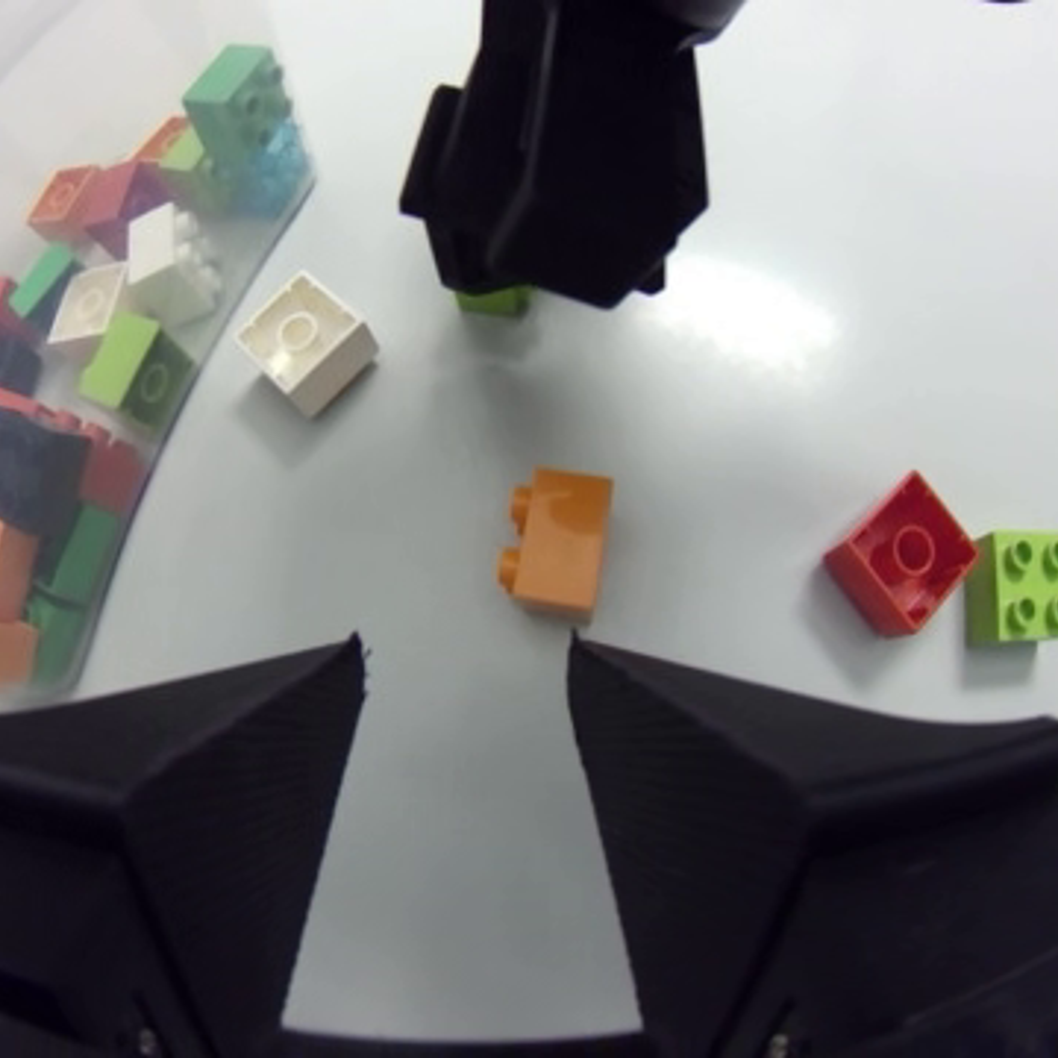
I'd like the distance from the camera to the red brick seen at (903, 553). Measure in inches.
Around 6.0 in.
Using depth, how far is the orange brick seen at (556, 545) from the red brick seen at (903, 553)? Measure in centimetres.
Somewhere around 9.7 cm.
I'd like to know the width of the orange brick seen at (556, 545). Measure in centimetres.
2.1 cm or so.
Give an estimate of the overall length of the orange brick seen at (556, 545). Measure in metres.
Approximately 0.035 m.
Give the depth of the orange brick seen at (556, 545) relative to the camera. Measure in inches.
Depth: 6.2 in.
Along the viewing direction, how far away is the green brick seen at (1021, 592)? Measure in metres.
I'd estimate 0.136 m.
